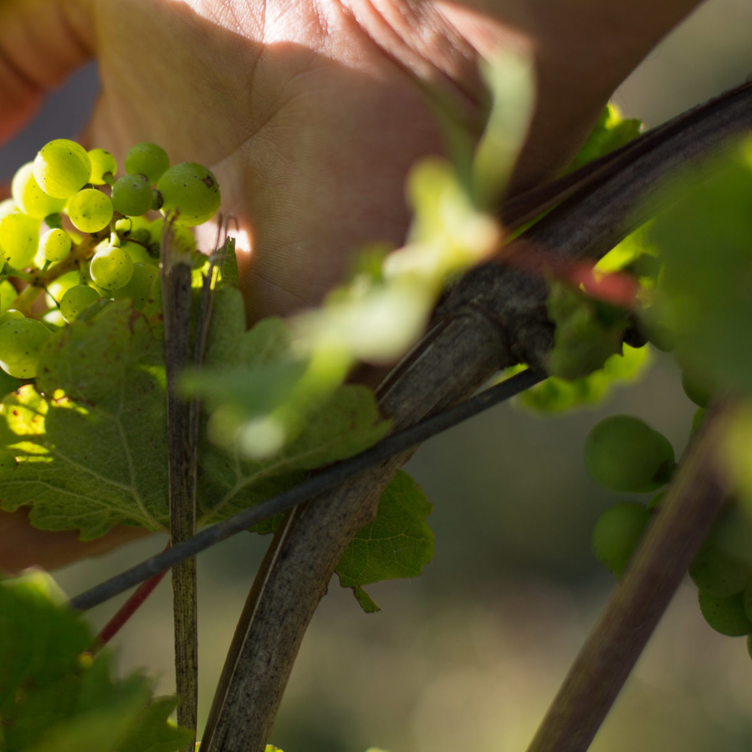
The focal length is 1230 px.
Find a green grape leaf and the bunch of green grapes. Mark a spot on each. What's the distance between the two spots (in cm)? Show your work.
Green grape leaf: pixel (125, 427), depth ≈ 23.2 cm
Bunch of green grapes: pixel (17, 284), depth ≈ 28.0 cm
Difference in the image plane ≈ 3.7 cm
Depth difference = 28.0 - 23.2 = 4.8 cm
Distance = √(difference in the image plane² + depth difference²) = √(3.7² + 4.8²) = 6.1 cm
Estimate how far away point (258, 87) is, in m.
0.322
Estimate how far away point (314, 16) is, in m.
0.315
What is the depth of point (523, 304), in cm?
21.5
